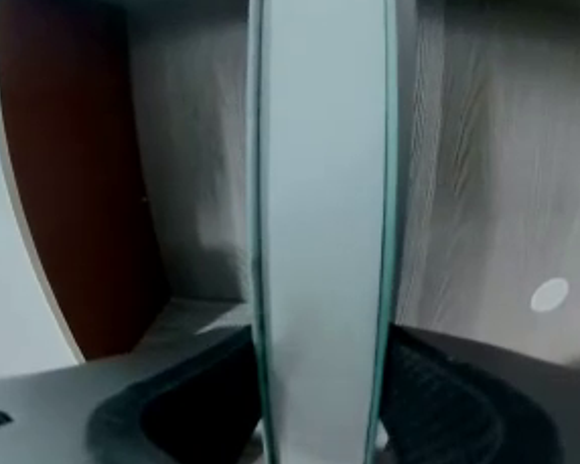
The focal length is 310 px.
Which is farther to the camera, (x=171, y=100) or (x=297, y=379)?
(x=171, y=100)

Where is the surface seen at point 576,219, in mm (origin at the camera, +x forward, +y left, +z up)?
(232, -286, 1)

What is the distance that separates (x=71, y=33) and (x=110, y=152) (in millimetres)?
100

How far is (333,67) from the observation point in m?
0.068

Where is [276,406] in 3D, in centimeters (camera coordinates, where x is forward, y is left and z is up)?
(9.9, 0.5, -5.9)

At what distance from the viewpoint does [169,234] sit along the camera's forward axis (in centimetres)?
31.1

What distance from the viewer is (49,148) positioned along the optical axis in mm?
176

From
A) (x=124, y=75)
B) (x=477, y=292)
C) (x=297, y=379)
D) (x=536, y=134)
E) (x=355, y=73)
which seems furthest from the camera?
(x=477, y=292)

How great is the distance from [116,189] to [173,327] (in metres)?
0.151

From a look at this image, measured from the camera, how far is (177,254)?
1.051ft

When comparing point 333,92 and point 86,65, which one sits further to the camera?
point 86,65

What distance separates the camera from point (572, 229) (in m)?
0.238

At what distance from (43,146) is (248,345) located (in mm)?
190

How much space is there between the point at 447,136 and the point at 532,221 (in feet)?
0.419

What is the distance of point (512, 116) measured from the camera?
7.97 inches

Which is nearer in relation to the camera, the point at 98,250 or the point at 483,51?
the point at 483,51

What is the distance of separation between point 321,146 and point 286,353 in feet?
0.202

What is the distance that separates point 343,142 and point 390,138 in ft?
0.039

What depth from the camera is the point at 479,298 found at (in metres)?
0.288

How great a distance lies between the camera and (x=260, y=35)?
6.9 cm

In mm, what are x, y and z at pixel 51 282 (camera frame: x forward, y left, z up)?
(190, 166, -40)

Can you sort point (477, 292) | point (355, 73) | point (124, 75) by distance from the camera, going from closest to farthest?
point (355, 73) < point (124, 75) < point (477, 292)

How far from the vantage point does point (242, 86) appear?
0.231m
